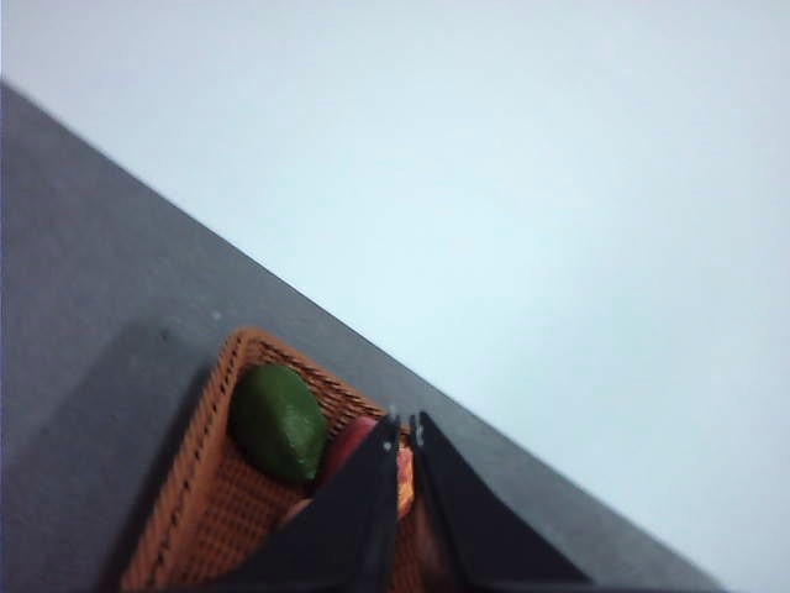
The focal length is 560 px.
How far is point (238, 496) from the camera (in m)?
0.348
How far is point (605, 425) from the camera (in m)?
0.875
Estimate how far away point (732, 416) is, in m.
0.893
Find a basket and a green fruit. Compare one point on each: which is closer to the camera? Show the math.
Basket: pixel (217, 507), depth ~ 33.1 cm
Green fruit: pixel (278, 423), depth ~ 36.4 cm
Comparison: 33.1 < 36.4
Answer: basket
